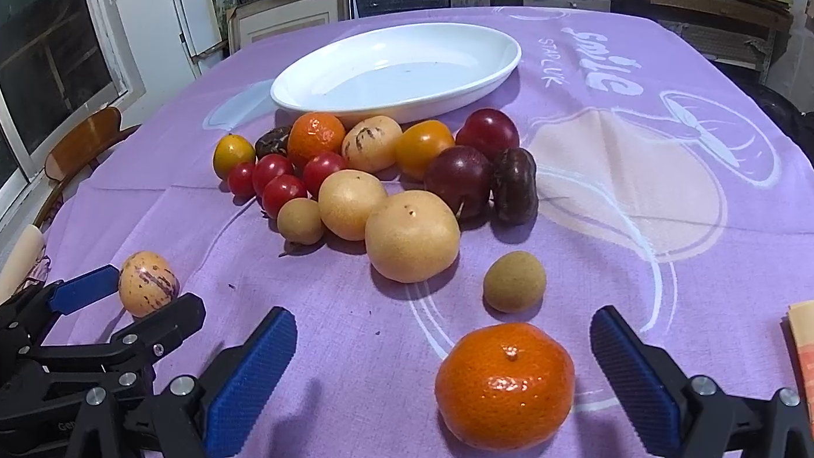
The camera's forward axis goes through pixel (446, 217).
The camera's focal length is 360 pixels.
Operator: Estimate the offset from the camera to the orange tangerine in cm, expressed along x right, y down, z forward.
Robot: (1.8, 5.1, 9.5)
